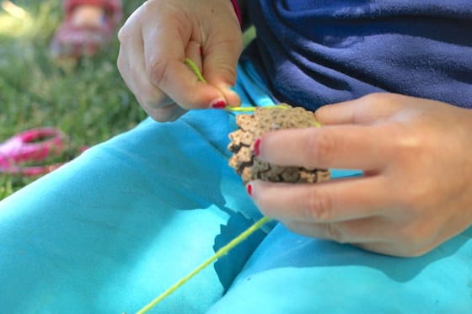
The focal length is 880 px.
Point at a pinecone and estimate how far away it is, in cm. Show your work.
Location: (256, 131)
Edge pixels: (236, 123), (329, 178)
Span in pixels = sqrt((329 - 236)^2 + (178 - 123)^2) = 108 px
Actual span ≈ 5.2 cm
Depth = focal length * actual span / span in pixels = 880 * 5.2 / 108 = 42.4 cm
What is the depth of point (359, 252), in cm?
42.3
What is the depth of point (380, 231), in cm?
40.3
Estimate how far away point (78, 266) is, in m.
0.455
